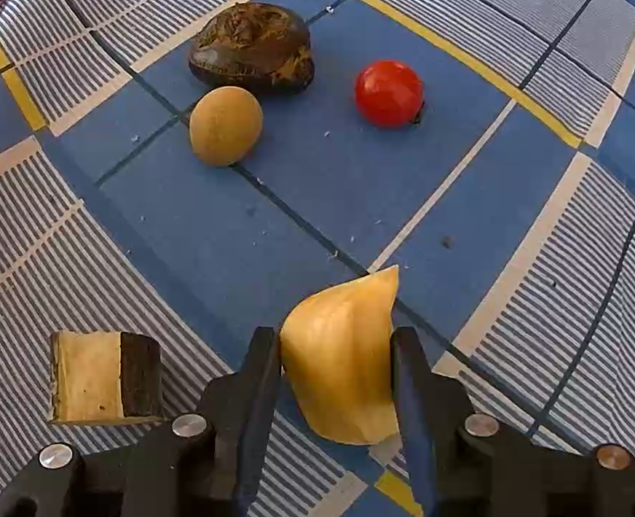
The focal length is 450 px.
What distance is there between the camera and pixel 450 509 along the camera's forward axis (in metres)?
0.07

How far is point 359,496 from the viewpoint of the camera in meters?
0.12

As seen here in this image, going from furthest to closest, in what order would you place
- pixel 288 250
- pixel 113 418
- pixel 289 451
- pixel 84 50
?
pixel 84 50
pixel 288 250
pixel 289 451
pixel 113 418

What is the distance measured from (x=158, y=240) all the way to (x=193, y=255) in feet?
0.05

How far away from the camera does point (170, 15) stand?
7.32 inches

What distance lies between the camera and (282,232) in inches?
5.98

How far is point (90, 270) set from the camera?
14.3 centimetres

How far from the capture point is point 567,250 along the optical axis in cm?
15.3

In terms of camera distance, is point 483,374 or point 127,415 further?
point 483,374

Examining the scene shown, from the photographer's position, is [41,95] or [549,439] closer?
[549,439]

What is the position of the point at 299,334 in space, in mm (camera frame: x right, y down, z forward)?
(-5, 19, 112)

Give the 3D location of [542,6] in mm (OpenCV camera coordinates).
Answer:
(127, -140, 200)

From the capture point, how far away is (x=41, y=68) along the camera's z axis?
16.4 centimetres

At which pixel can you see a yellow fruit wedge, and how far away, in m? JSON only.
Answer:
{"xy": [338, 359], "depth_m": 0.108}

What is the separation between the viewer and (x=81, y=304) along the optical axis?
139 mm

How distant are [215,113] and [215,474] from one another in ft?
0.38

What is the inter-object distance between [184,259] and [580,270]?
144 millimetres
